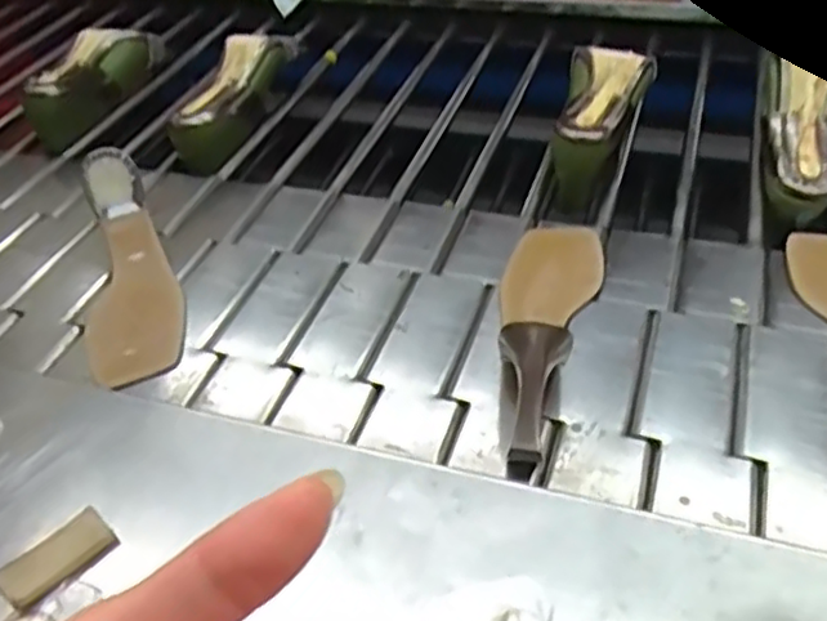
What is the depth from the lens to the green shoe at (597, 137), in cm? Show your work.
Edge pixels: (616, 49), (574, 211)
Physical size parallel to the image plane ≈ 16.5 cm
Size in pixels = √((616 - 574)² + (211 - 49)²) = 167 px
Focal length ≈ 780 px
Distance from the camera = focal length × physical size / size in pixels = 780 × 16.5 / 167 = 77.1 cm
